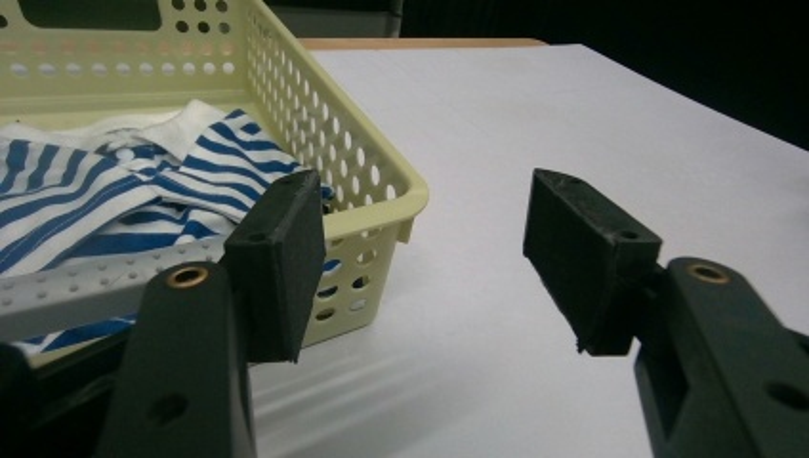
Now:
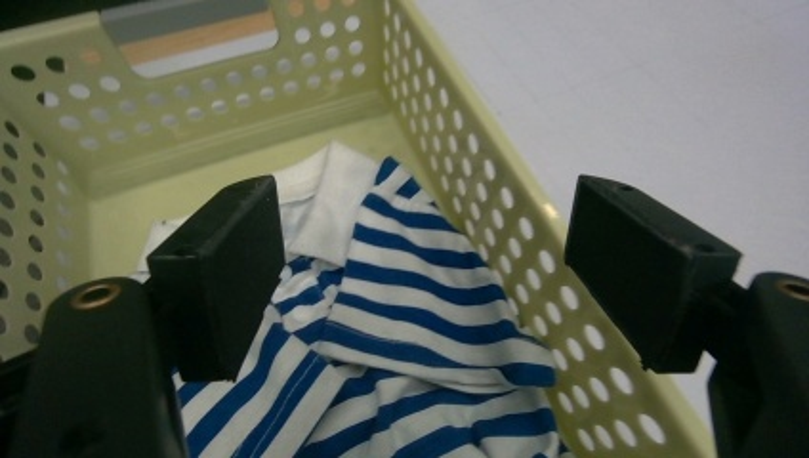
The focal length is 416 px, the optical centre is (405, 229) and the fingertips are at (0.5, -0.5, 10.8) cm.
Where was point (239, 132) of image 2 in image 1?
[115, 97]
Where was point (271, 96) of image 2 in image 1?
[150, 73]
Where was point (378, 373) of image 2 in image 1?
[194, 210]
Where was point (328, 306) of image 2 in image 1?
[161, 177]
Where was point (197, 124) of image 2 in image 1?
[75, 81]
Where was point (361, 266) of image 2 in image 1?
[198, 161]
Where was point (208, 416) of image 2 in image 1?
[20, 207]
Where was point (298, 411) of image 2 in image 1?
[109, 202]
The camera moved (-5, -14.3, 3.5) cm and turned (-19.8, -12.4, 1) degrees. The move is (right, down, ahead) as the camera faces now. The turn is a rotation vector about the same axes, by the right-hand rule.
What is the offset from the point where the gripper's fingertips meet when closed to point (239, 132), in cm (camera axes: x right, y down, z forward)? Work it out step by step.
Same point in image 1: (115, 97)
Lens distortion: small
Without the rotation = (115, 97) rotated by (19.8, 12.4, -1) degrees = (193, -53)
Parallax in y = -53 - 132 = -185 px
Pixels from centre = -53 - 229 = -282 px
Depth = (focal length * move down - pixels from centre * move ahead) / parallax = (416 * (-14.3) - (-282) * 3.5) / (-185) = (-5948.8 - (-987)) / (-185) = -4961.8 / (-185) = 26.8 cm
Right of the camera = (x - centre x) * depth / focal length = (239 - 405) * 26.8 / 416 = -10.7 cm
Down from the camera = (y - centre y) * depth / focal length = (132 - 229) * 26.8 / 416 = -6.2 cm
Offset = (right, down, depth) - fingertips = (-10.7, -6.2, 26.8) - (0.5, -0.5, 10.8) = (-11.2, -5.7, 16.0) cm
Is that point where the fingertips would close? no
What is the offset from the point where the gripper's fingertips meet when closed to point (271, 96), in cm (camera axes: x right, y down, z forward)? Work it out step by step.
Same point in image 1: (150, 73)
Lens distortion: small
Without the rotation = (150, 73) rotated by (19.8, 12.4, -1) degrees = (220, -88)
Parallax in y = -88 - 96 = -184 px
Pixels from centre = -88 - 229 = -317 px
Depth = (focal length * move down - pixels from centre * move ahead) / parallax = (416 * (-14.3) - (-317) * 3.5) / (-184) = (-5948.8 - (-1109.5)) / (-184) = -4839.3 / (-184) = 26.3 cm
Right of the camera = (x - centre x) * depth / focal length = (271 - 405) * 26.3 / 416 = -8.5 cm
Down from the camera = (y - centre y) * depth / focal length = (96 - 229) * 26.3 / 416 = -8.4 cm
Offset = (right, down, depth) - fingertips = (-8.5, -8.4, 26.3) - (0.5, -0.5, 10.8) = (-9.0, -7.9, 15.5) cm
Is that point where the fingertips would close? no
